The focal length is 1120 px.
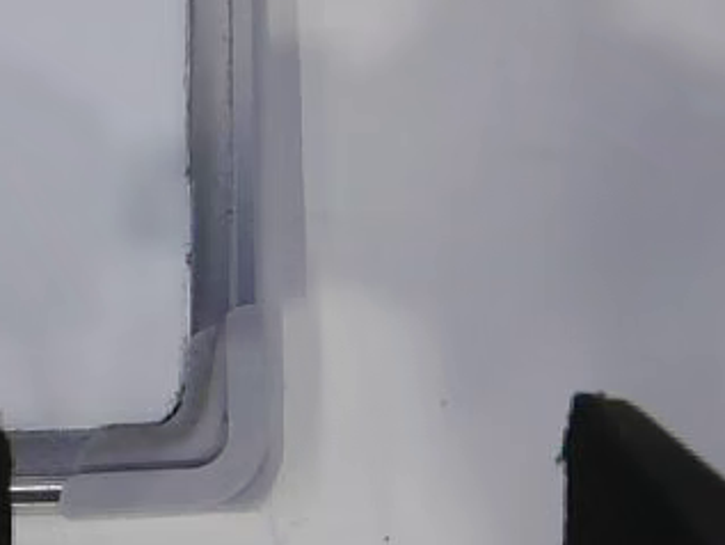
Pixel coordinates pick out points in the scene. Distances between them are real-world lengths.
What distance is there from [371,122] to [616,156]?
0.066 meters

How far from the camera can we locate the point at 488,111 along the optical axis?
1.001 feet

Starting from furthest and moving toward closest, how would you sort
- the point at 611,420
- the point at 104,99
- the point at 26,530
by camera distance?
1. the point at 104,99
2. the point at 26,530
3. the point at 611,420

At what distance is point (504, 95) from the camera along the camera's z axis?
307 millimetres

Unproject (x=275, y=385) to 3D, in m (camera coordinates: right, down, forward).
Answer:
(-0.021, 0.028, 0.277)

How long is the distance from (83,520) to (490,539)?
3.79 inches

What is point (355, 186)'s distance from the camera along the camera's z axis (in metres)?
0.294

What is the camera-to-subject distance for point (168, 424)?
0.857 ft

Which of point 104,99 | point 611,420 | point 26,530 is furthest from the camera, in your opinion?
point 104,99

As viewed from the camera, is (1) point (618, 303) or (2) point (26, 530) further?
(1) point (618, 303)

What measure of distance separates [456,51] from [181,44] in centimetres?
7.5

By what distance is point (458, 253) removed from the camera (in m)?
0.292

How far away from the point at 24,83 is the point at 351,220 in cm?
9.4

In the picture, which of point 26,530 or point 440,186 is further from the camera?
point 440,186

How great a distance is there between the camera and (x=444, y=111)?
304mm

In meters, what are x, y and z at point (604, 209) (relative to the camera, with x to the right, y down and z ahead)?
(0.064, -0.017, 0.300)

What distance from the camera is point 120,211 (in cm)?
28.3

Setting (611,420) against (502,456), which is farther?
(502,456)

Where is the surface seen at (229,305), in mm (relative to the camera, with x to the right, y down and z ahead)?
(-33, 8, 274)

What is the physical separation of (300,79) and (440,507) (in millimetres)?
118

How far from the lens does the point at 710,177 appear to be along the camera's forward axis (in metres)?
0.306

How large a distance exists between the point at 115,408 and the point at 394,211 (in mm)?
87

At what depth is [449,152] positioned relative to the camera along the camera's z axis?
11.82 inches
